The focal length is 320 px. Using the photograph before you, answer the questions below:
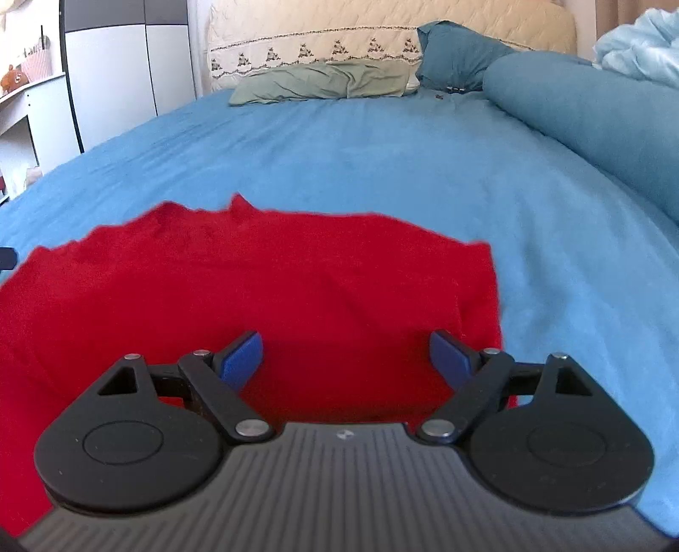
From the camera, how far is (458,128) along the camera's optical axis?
18.76 inches

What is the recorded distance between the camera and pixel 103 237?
0.208 meters

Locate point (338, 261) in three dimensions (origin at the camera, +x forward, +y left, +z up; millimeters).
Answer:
(163, 4, 4)

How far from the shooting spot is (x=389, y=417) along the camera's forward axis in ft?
0.369

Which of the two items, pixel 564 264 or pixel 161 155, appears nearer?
pixel 564 264

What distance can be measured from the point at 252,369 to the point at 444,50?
4.083 feet

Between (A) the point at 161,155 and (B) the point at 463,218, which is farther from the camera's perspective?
(A) the point at 161,155

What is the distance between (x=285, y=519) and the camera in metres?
0.036

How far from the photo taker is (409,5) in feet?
3.108

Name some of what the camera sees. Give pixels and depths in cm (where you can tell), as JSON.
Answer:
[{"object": "dark blue pillow", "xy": [454, 51], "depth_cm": 90.3}, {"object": "quilted headboard", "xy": [382, 30], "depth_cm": 101.9}, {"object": "pale blue blanket", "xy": [640, 46]}, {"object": "long blue bolster", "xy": [594, 111], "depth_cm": 30.5}, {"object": "red garment", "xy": [254, 276], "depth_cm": 15.9}, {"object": "green pillow", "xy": [322, 80], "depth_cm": 86.5}]

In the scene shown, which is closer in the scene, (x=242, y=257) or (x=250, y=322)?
(x=250, y=322)

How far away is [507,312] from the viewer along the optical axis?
0.150 meters

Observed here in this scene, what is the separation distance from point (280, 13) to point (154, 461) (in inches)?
61.20

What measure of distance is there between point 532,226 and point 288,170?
0.268 meters

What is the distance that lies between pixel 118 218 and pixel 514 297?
0.400 meters

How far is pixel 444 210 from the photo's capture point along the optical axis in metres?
0.246

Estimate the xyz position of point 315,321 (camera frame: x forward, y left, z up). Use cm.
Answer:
(13.7, 1.3, -2.3)

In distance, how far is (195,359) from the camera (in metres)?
0.087
